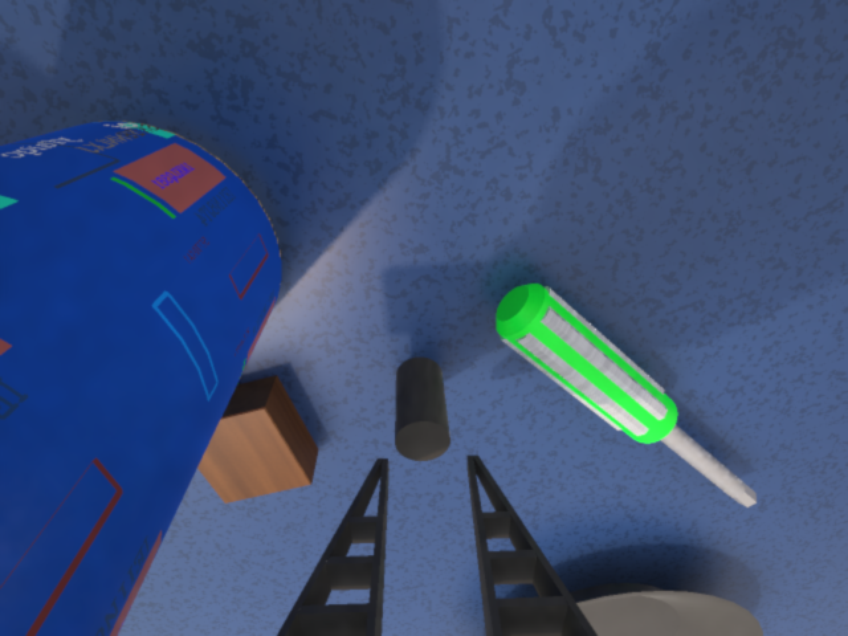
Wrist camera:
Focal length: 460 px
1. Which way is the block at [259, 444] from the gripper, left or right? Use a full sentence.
With respect to the fingers, the block at [259, 444] is located on the left.
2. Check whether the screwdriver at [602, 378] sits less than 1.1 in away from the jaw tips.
Nope
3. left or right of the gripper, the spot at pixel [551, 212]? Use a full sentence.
Measured against the claw, the spot at pixel [551, 212] lies right.
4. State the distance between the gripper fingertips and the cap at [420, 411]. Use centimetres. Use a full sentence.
The cap at [420, 411] lies roughly 1.7 cm from the fingertips.
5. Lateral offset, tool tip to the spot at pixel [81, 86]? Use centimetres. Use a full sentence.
The lateral offset of the spot at pixel [81, 86] from the gripper fingertips is 7.9 cm left.
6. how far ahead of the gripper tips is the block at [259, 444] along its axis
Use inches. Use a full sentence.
The block at [259, 444] lies ahead of the gripper tips, along the gripper axis, by 0.5 in.
